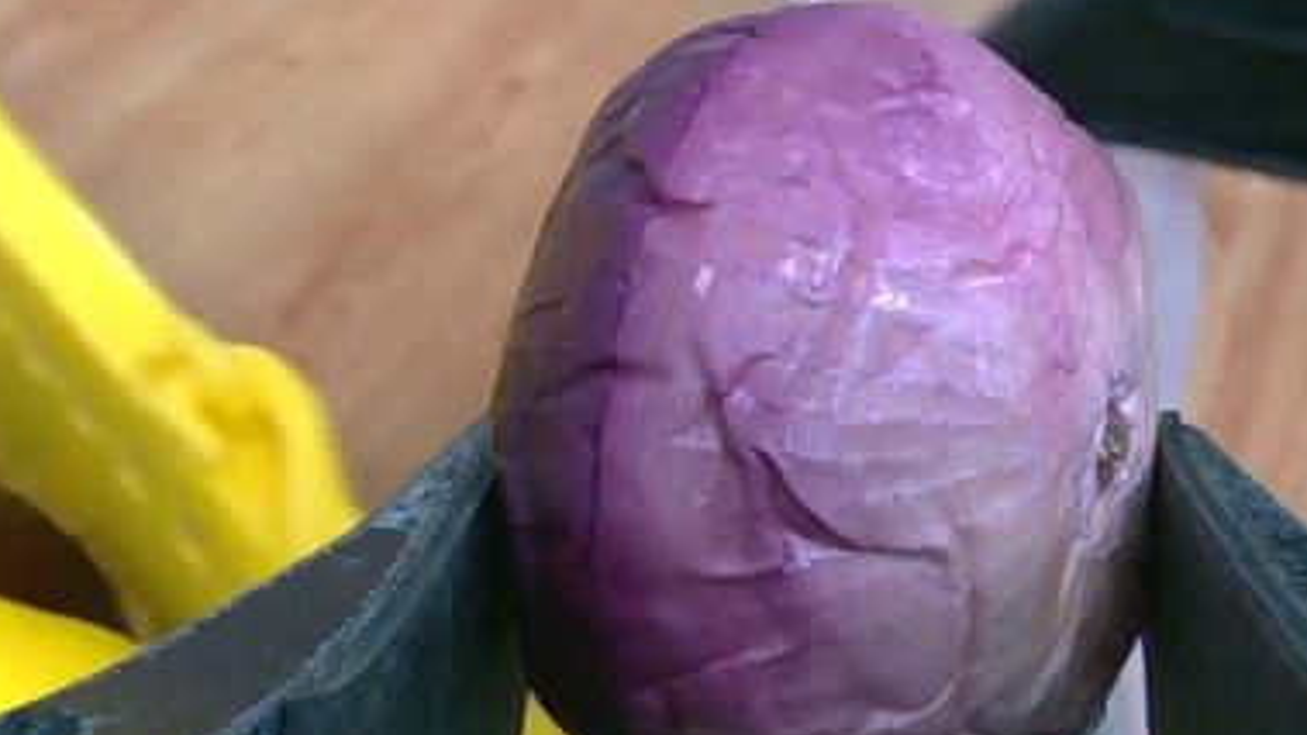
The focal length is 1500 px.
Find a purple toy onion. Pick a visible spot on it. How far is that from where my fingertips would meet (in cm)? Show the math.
Where the fingertips would meet: at (850, 448), depth ~ 14.9 cm
Purple toy onion: at (825, 433), depth ~ 10.7 cm
Ahead = object depth - fingertip depth = 10.7 - 14.9 = -4.2 cm
Right of the fingertips ~ -0.1 cm
Down from the fingertips ~ -0.6 cm
Distance = sqrt(ahead**2 + right**2 + down**2) = sqrt((-4.2)**2 + (-0.1)**2 + (-0.6)**2) = 4.2 cm
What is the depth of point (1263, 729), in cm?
9.6
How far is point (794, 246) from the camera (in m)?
0.109
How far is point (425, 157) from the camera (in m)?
0.554
